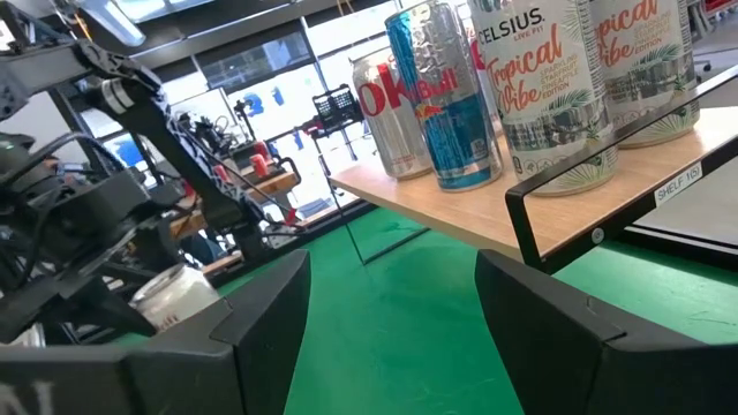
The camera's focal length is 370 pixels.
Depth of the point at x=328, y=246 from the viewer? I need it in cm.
73.7 cm

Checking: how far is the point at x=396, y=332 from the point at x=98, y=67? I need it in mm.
487 mm

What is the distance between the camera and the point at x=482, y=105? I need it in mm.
271 mm

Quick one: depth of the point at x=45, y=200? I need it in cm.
30.5 cm

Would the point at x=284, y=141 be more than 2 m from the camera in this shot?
yes

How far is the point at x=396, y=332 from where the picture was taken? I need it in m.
0.408 m

